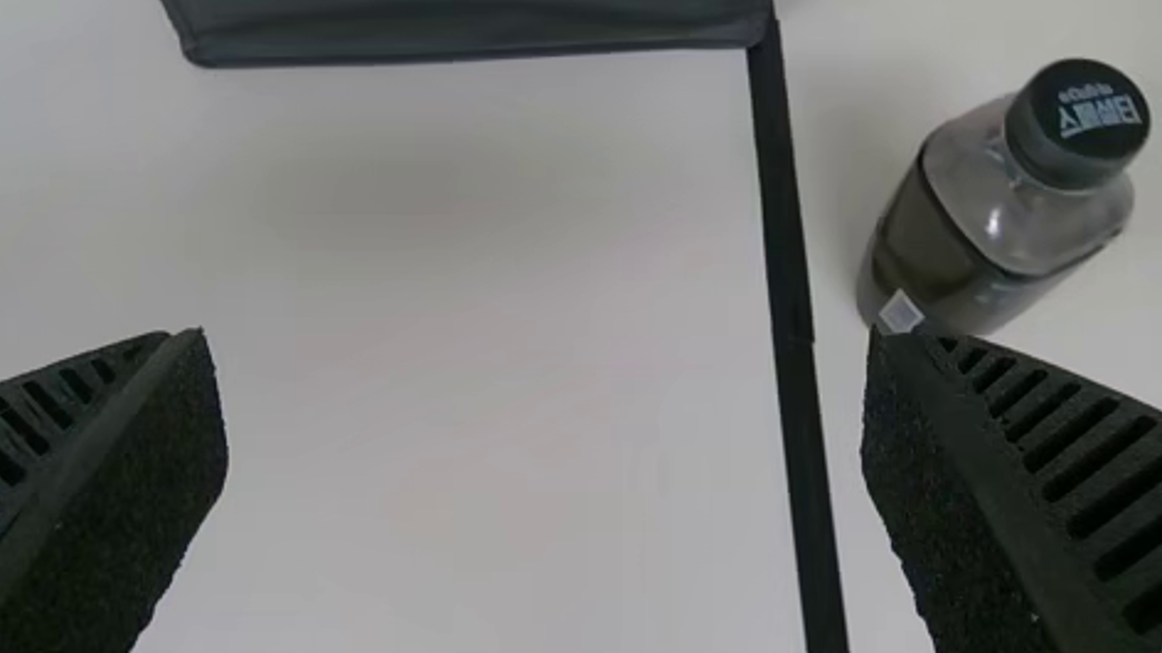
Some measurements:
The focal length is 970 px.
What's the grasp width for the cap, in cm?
3.7 centimeters.
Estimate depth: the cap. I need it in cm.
29.5 centimeters.
